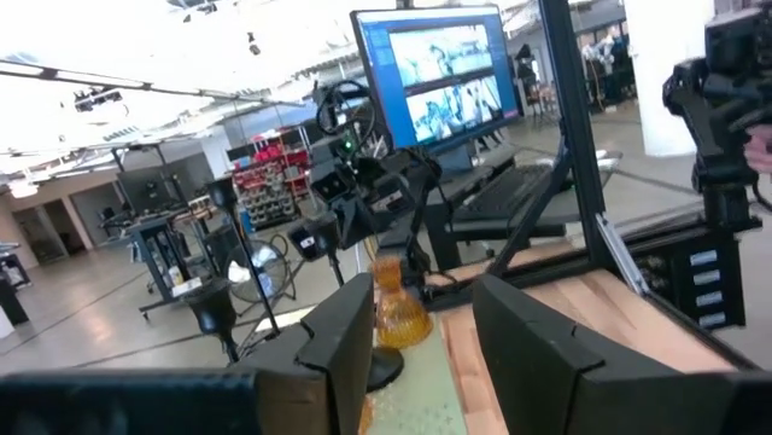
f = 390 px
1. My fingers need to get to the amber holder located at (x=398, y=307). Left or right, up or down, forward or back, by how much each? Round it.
0 centimetres to the left / 19 centimetres down / 29 centimetres forward
